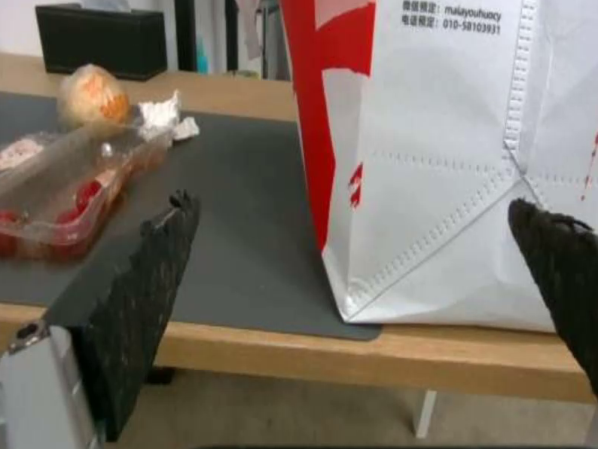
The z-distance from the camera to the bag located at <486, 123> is 213 mm.
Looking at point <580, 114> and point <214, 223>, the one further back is point <214, 223>.
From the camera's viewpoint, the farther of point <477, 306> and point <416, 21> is point <477, 306>.
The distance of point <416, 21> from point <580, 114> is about 107 mm.
